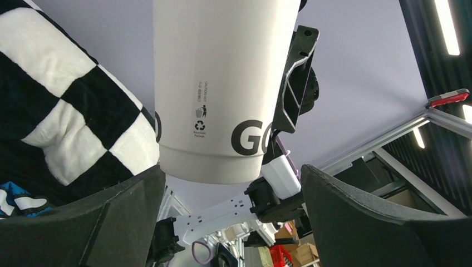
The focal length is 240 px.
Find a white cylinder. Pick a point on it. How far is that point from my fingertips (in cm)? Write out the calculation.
Where the fingertips would meet: pixel (233, 166), depth ≈ 14.9 cm
White cylinder: pixel (221, 38), depth ≈ 10.3 cm
Ahead = object depth - fingertip depth = 10.3 - 14.9 = -4.6 cm
Right of the fingertips ≈ -0.4 cm
Down from the fingertips ≈ -6.1 cm
Distance = √(ahead² + right² + down²) = √((-4.6)² + (-0.4)² + (-6.1)²) = 7.7 cm
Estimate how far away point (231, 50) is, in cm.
10.5
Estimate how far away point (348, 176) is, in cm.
103.0
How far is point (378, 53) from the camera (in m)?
0.77
